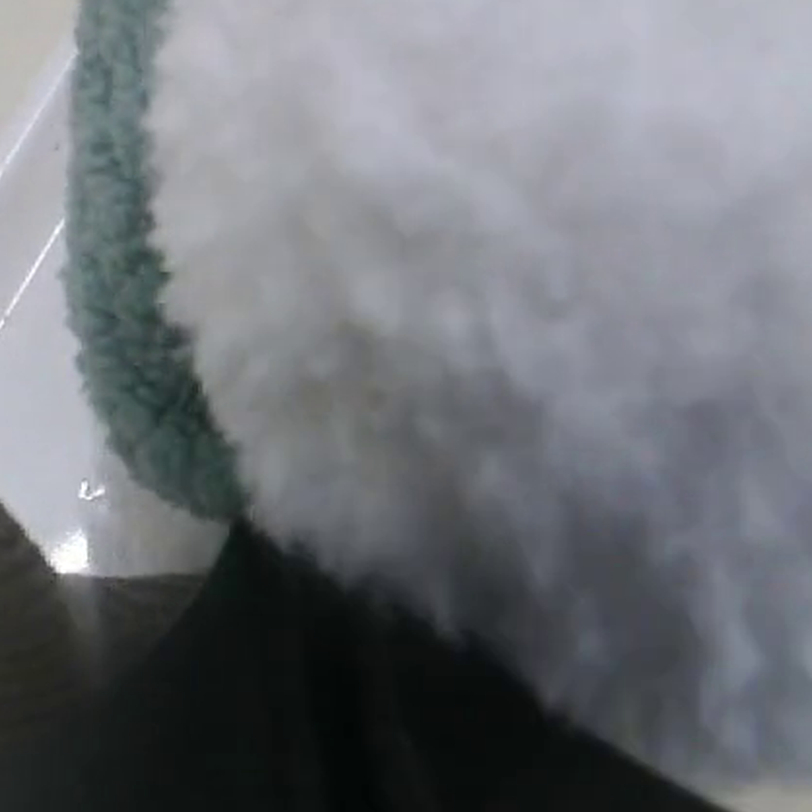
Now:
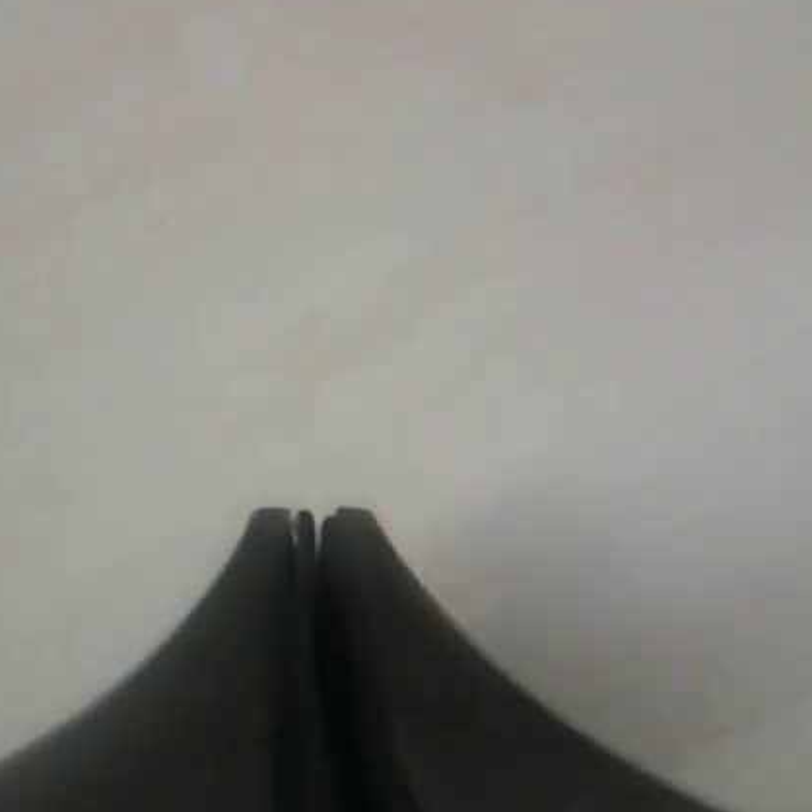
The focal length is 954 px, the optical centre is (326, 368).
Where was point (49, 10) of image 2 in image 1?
out of view
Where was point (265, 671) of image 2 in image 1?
on the gripper
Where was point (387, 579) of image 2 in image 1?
on the gripper
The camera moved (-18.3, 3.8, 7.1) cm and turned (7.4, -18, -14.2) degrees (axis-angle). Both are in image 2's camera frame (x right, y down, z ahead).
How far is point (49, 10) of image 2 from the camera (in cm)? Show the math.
Same point in image 1: out of view, so can't triangulate
Depth by eye ≈ 26.1 cm
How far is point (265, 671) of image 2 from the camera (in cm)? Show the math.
Same point in image 1: it moves with the camera, so can't triangulate
Depth by eye ≈ 7.8 cm
